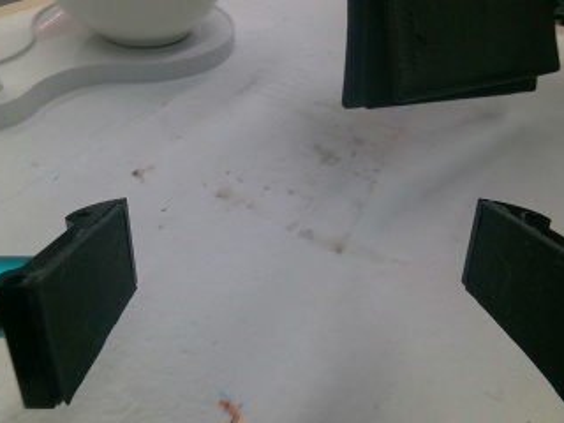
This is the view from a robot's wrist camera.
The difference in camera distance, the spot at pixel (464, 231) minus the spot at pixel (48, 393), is 0.152 m.
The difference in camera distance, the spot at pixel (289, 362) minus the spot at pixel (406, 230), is -0.060 m.
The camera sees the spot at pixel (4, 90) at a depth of 0.232 m.
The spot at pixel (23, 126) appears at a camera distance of 0.230 m.
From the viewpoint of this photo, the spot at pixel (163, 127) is 0.246 m away.
